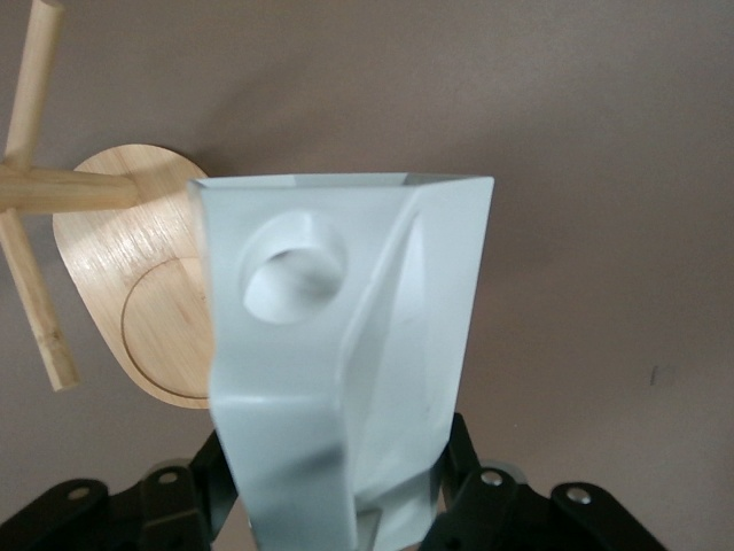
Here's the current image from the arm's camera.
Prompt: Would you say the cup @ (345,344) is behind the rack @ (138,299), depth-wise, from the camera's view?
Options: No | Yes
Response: No

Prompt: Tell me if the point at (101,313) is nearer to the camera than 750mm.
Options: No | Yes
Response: Yes

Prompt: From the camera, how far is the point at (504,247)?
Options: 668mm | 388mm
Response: 388mm

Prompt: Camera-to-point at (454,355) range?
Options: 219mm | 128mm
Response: 128mm

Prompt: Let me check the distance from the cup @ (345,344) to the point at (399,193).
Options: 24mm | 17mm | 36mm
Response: 36mm

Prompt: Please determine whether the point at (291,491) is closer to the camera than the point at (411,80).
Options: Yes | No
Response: Yes

